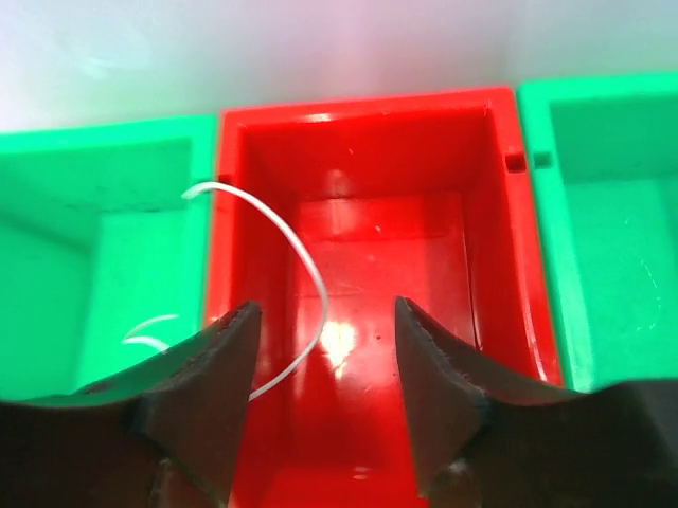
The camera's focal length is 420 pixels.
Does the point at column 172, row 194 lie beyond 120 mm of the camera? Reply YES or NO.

YES.

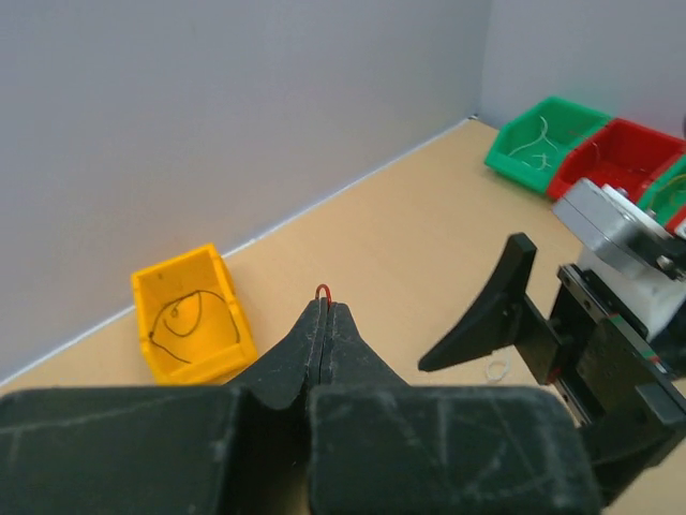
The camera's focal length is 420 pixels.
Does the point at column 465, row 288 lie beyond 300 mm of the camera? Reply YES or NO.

YES.

